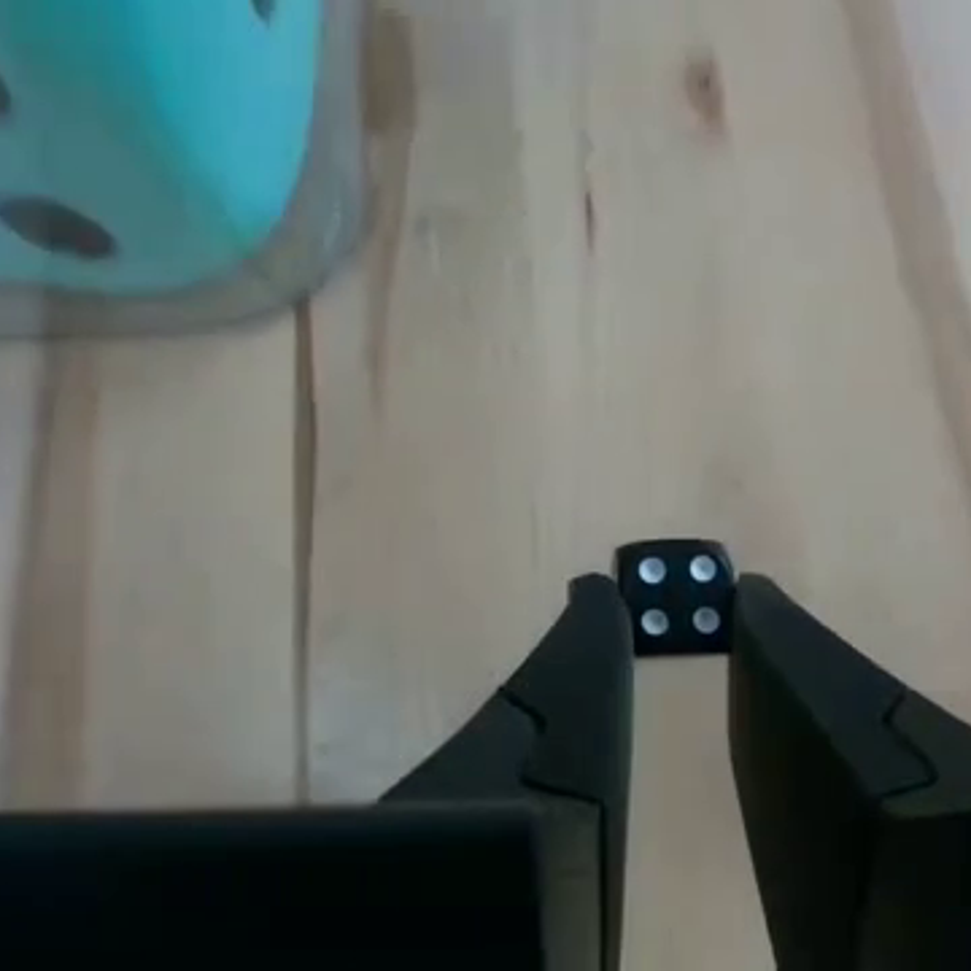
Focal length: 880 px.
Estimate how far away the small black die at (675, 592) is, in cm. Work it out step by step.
True size ≈ 1.4 cm
Opposite edges: (675, 540), (675, 654)
Apparent size = 654 − 540 = 114 px
Depth = focal length × true size ÷ apparent size = 880 × 1.4 ÷ 114 = 10.8 cm
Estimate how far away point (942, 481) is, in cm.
16.5
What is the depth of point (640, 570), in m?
0.11
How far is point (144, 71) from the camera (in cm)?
10.2
